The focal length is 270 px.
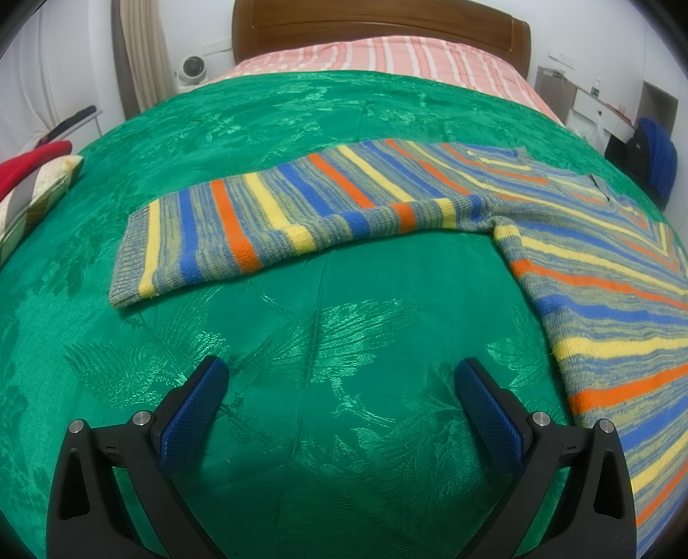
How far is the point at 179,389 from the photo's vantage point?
7.4 cm

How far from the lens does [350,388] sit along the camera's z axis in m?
0.092

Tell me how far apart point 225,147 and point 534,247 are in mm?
276

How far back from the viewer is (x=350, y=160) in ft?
0.652

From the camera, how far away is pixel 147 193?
0.179 m

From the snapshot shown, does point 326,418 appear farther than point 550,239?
No

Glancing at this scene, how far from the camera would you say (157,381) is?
8.7 centimetres

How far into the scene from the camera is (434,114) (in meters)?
0.346

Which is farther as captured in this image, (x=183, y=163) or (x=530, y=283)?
(x=183, y=163)

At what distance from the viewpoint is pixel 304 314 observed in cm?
11.2

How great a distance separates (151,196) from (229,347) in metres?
0.165

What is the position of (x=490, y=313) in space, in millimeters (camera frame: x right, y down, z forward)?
(69, 16, 115)

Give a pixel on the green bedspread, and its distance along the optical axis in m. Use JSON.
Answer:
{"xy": [298, 325], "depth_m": 0.108}

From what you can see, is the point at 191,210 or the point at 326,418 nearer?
the point at 326,418

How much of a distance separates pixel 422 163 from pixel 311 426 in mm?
211

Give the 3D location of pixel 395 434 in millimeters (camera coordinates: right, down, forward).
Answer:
(18, 53, 82)

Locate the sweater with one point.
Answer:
[586, 273]

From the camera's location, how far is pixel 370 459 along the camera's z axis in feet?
0.252

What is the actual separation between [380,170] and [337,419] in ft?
0.557
